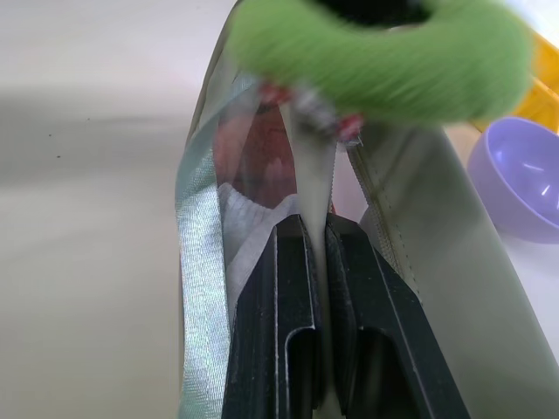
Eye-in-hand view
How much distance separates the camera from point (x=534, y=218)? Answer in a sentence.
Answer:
Point (x=534, y=218) is at a depth of 27.5 centimetres.
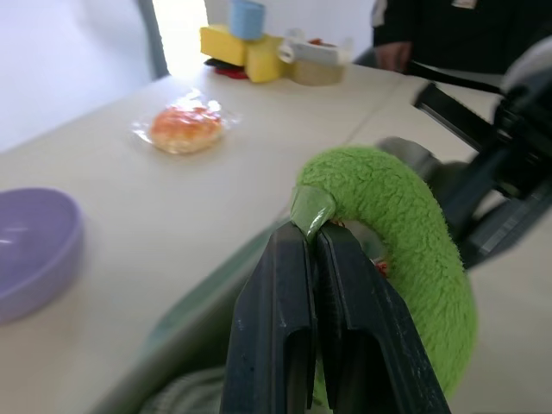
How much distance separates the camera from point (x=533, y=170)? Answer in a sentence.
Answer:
Point (x=533, y=170) is at a depth of 13.2 centimetres.
